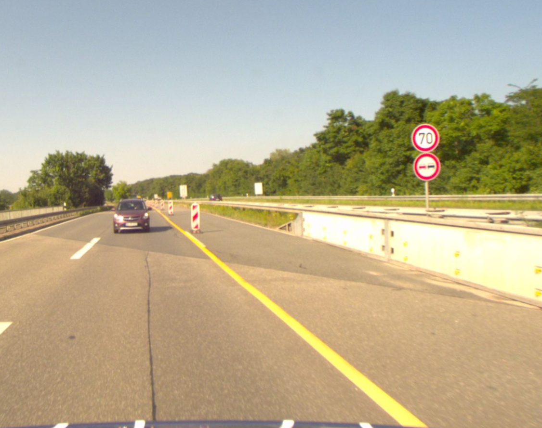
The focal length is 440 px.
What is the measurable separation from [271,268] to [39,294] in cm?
495

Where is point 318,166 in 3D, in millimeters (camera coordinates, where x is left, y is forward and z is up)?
(-4940, 58895, 5993)

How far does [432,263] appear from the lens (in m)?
8.59

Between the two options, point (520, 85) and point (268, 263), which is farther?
point (520, 85)

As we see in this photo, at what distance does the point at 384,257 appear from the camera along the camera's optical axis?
34.1ft

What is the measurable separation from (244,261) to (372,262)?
2.73m

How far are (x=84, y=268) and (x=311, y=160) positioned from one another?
53.5 meters

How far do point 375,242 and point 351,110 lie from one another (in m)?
48.8

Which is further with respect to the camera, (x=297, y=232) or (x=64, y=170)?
(x=64, y=170)

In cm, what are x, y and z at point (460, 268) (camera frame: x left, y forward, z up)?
(-269, 789, -82)

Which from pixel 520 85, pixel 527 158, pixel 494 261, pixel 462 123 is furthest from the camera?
pixel 520 85

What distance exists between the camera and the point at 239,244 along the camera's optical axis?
14127mm

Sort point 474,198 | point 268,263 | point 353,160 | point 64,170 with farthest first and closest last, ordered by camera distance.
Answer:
point 64,170 → point 353,160 → point 474,198 → point 268,263

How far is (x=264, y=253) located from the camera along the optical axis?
12107 millimetres

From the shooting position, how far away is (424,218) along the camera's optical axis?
1403 centimetres

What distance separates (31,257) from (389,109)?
1553 inches

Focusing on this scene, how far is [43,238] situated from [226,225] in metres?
9.16

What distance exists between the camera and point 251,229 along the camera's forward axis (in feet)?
64.8

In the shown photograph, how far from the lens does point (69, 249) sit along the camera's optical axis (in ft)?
43.5

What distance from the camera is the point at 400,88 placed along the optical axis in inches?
1813

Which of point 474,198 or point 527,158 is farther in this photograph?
point 527,158

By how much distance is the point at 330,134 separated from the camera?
56.1 m

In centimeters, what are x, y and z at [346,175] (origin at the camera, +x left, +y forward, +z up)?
(-738, 5306, 432)
